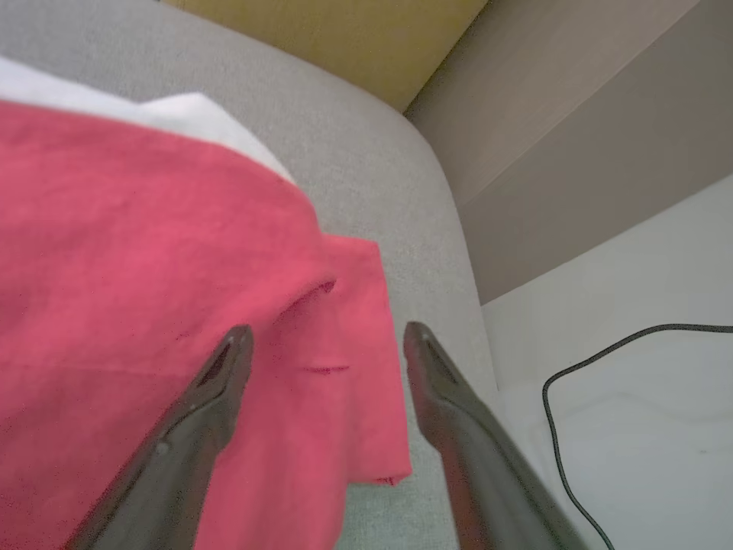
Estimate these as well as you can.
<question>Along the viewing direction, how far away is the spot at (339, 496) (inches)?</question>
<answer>approx. 5.9 in</answer>
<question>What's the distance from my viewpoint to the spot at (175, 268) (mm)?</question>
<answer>approx. 148 mm</answer>
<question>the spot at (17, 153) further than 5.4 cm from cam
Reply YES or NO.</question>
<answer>YES</answer>
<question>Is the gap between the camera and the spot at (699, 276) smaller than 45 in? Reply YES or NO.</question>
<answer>YES</answer>
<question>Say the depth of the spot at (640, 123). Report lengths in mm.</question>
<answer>approx. 360 mm</answer>
